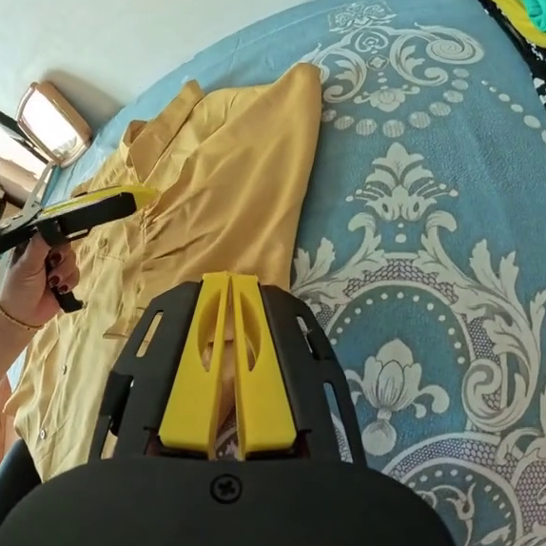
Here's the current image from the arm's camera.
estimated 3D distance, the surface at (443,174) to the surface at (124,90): 1.191m
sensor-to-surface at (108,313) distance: 0.359m
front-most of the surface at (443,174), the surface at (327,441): the surface at (327,441)
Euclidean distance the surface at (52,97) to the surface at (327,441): 1.451m
